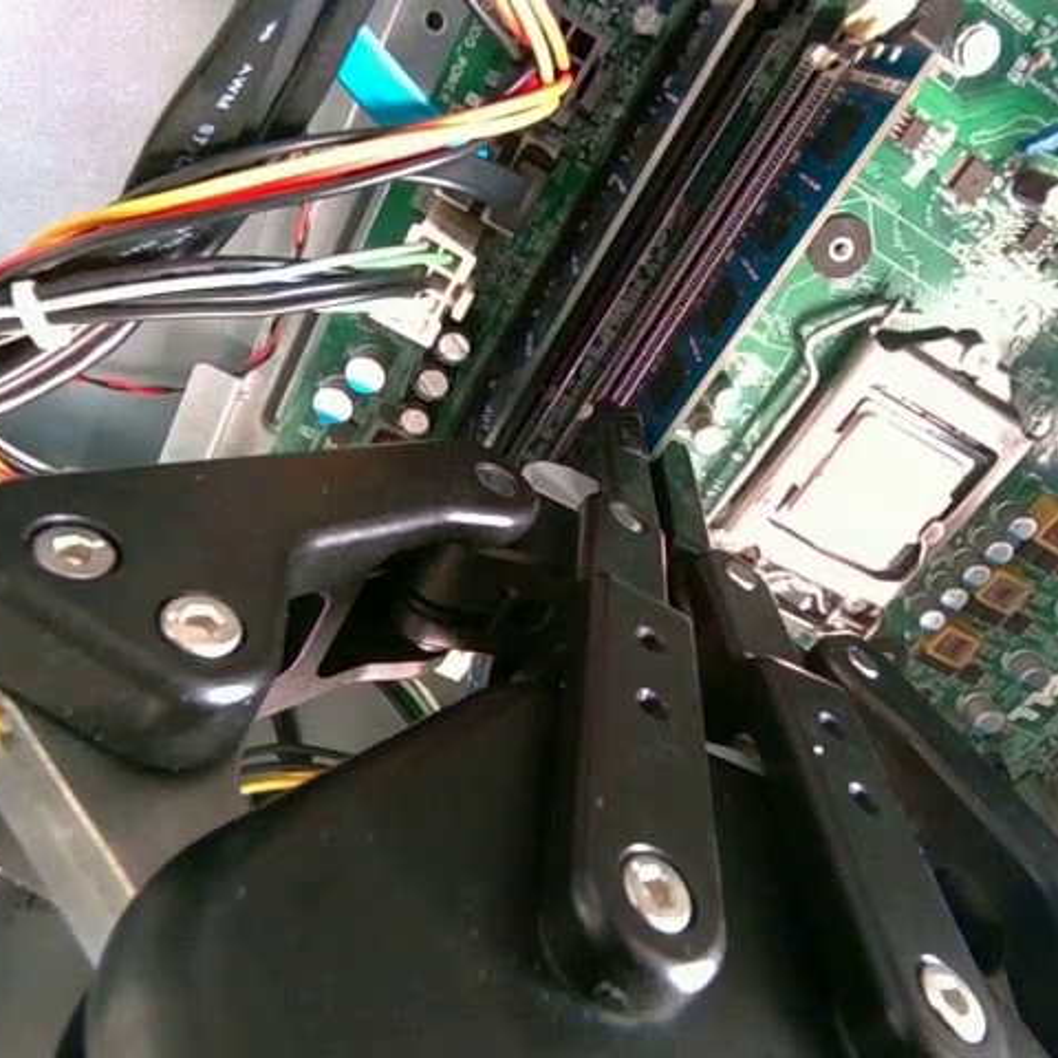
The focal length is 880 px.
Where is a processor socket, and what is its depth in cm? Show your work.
Pixel: (882, 468)
Opposite edges: (787, 568), (966, 377)
Apparent size = √((966 − 787)² + (568 − 377)²) = 262 px
Real size ≈ 5.5 cm
Depth = focal length × real size / apparent size = 880 × 5.5 / 262 = 18.5 cm
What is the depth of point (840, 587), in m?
0.20
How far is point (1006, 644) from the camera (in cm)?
21.9
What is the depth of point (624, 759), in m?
0.08
